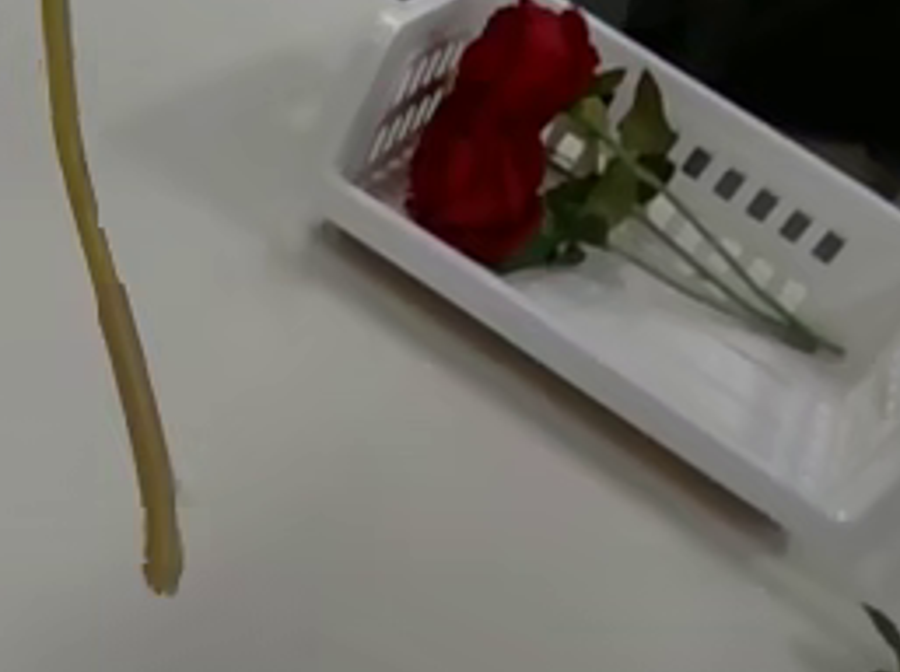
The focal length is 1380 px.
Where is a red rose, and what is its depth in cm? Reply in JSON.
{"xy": [485, 187], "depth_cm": 76.8}
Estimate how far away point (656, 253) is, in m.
0.91
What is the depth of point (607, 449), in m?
0.72
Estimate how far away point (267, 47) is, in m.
0.93
